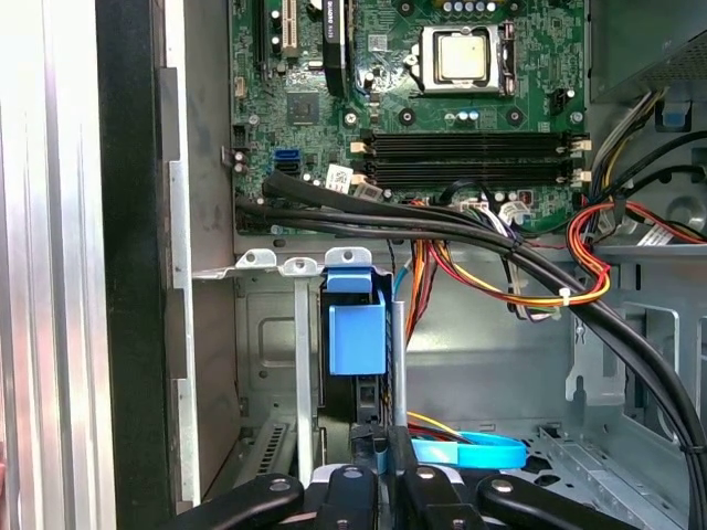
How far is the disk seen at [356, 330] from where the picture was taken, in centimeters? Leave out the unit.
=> 16.3
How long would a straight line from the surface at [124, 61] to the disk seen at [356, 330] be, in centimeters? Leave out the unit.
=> 12.1
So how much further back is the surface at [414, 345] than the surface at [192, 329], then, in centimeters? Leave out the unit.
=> 16.8
